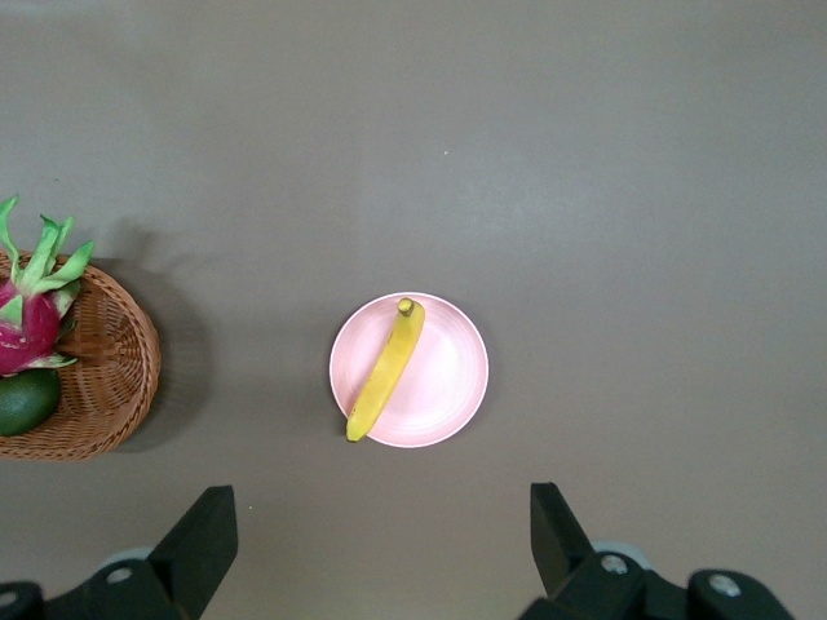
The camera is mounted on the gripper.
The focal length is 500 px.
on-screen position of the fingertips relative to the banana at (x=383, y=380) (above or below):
Below
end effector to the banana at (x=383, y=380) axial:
42.7 centimetres
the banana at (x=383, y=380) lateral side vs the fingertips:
Left
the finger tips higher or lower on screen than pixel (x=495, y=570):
Higher
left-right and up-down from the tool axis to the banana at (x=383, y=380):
2.5 centimetres to the left, then 7.1 centimetres down
